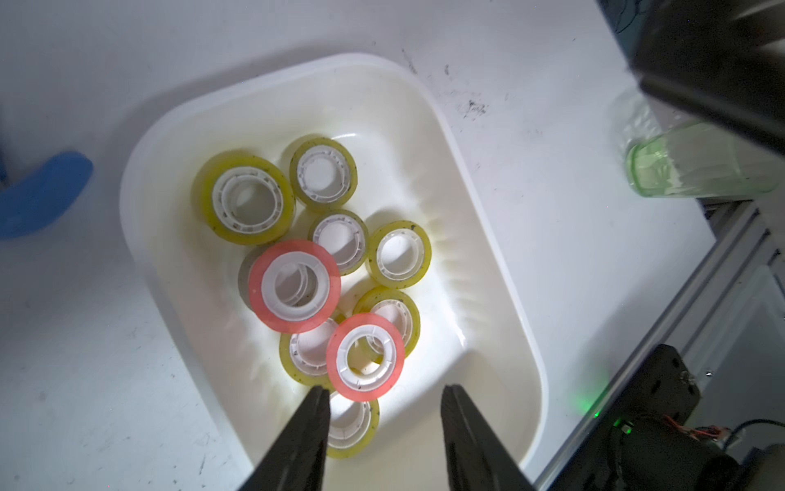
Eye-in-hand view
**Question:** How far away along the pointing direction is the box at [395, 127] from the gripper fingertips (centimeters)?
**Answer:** approximately 14.4 cm

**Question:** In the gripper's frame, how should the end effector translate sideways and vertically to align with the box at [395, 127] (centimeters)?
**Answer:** 0.5 cm right / 6.6 cm up

